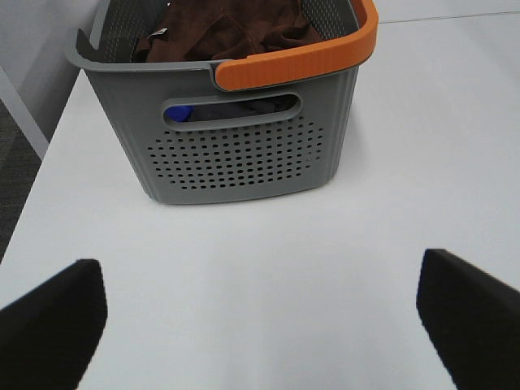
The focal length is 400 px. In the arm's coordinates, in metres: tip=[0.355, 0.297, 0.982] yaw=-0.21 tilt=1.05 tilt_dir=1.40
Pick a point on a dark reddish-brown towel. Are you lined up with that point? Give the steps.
Dark reddish-brown towel: pixel (236, 28)
Going straight down, the gripper lands: below the picture
Offset right in the picture ~ -0.032 m
Offset up in the picture ~ 0.398 m
Picture right, in the arm's axes = (cos(yaw), sin(yaw)) = (cos(-0.21), sin(-0.21)) = (0.978, -0.208)
Picture up, in the arm's axes = (-sin(yaw), cos(yaw)) = (0.208, 0.978)
Move = offset right * picture right + offset up * picture up = -0.032 * (0.978, -0.208) + 0.398 * (0.208, 0.978) = (0.051, 0.396) m
New position = tip + move = (0.355, 0.297) + (0.051, 0.396) = (0.406, 0.693) m
Length of the move = sqrt(0.051**2 + 0.396**2) = 0.399 m
Lined up (within 0.02 m)? 0.399 >= 0.02, so no
